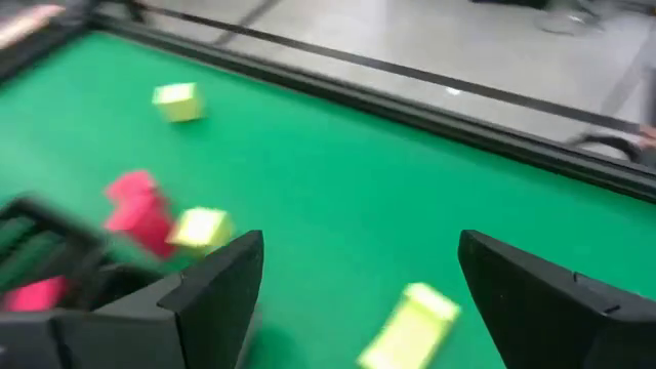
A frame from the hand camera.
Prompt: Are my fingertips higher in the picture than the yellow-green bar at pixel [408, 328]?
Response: yes

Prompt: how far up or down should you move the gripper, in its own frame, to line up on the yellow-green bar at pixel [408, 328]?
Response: down: 101 mm

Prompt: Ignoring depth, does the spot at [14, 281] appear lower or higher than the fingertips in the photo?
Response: lower

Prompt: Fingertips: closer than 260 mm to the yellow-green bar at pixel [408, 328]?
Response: yes

